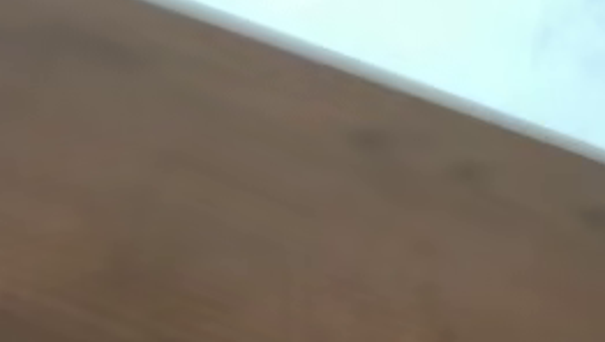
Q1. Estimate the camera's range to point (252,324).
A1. 44.1 centimeters

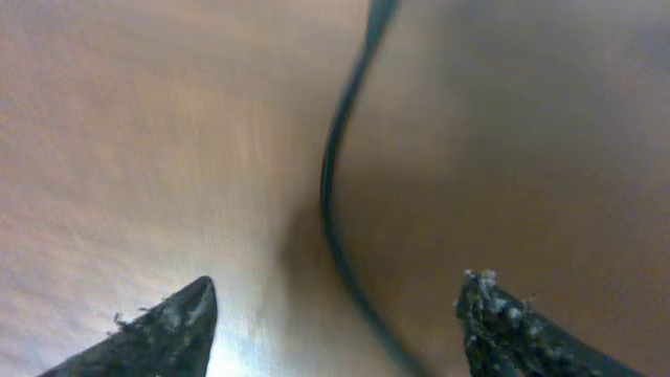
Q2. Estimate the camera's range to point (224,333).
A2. 13.1 centimeters

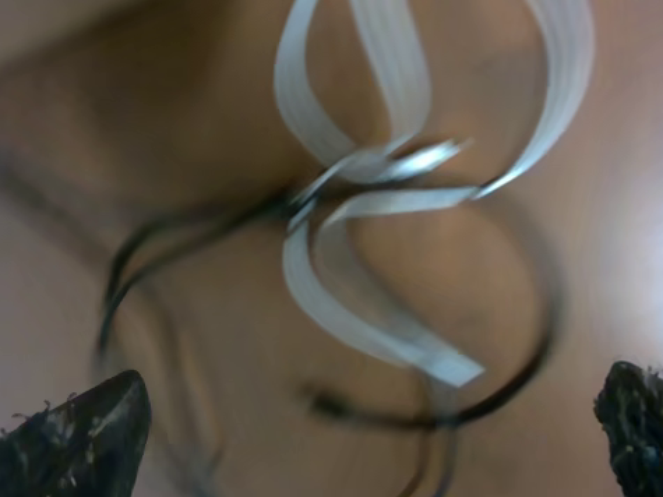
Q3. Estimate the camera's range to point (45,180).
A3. 28.8 centimeters

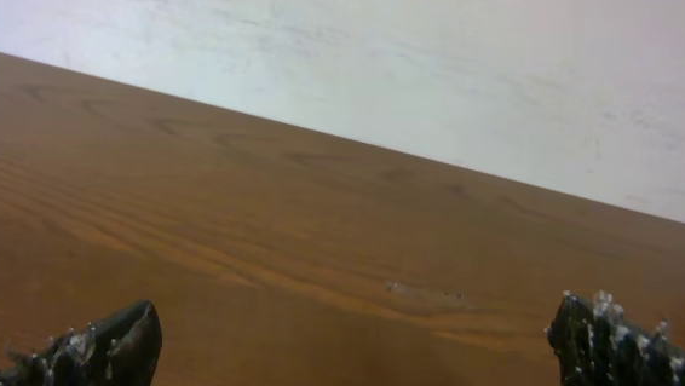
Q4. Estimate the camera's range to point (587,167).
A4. 59.1 centimeters

